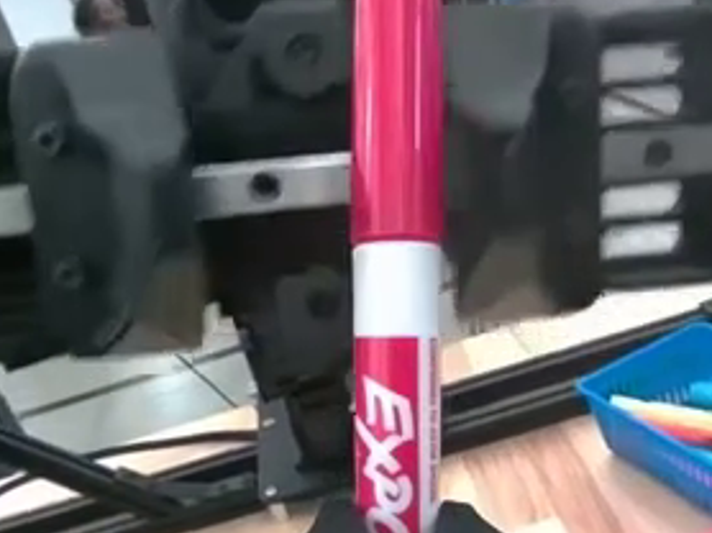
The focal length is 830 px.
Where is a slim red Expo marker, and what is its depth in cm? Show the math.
Pixel: (388, 362)
Edges: (354, 384), (439, 384)
Size in the image = 439 - 354 = 85 px
Physical size ≈ 1.0 cm
Depth = focal length * physical size / size in the image = 830 * 1.0 / 85 = 9.8 cm
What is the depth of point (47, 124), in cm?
14.8
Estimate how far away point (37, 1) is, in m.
3.94
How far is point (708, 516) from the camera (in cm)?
51.0
